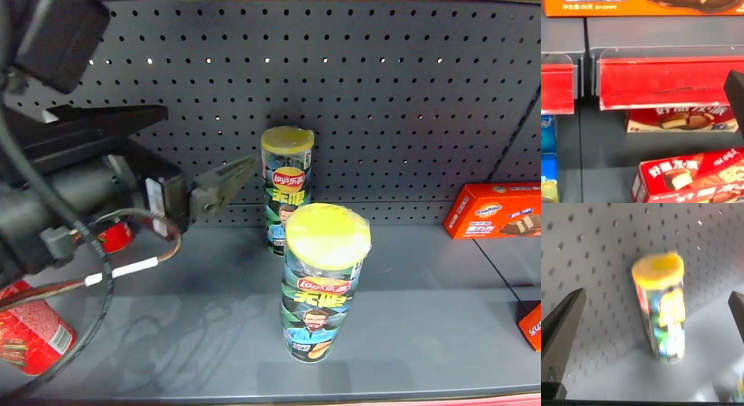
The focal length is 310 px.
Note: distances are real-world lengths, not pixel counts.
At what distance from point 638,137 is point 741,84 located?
524 millimetres

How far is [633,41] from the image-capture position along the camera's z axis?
23.9 centimetres

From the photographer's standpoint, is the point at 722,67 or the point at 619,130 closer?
the point at 722,67

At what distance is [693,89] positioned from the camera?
0.251 metres

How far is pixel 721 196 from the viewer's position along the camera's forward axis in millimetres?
541

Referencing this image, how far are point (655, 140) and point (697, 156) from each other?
13.1cm

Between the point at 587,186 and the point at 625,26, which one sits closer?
the point at 625,26

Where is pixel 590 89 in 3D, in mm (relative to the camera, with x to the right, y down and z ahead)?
(-42, -9, 246)

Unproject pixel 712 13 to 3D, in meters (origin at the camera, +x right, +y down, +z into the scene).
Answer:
(0.057, -0.073, 0.264)

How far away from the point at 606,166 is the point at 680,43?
15.69 inches

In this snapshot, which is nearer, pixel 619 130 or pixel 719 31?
pixel 719 31

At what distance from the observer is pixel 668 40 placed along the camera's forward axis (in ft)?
0.800

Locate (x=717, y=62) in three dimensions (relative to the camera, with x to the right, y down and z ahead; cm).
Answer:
(5.4, -2.9, 24.0)

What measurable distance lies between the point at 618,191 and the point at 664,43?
39.3cm

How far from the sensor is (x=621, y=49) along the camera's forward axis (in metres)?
0.234

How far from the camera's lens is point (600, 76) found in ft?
0.754

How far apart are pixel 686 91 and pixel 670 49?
0.118ft

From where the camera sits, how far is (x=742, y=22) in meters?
0.269

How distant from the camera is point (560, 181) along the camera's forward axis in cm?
55.6

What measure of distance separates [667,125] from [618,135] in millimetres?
100

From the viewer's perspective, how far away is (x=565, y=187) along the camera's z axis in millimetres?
553
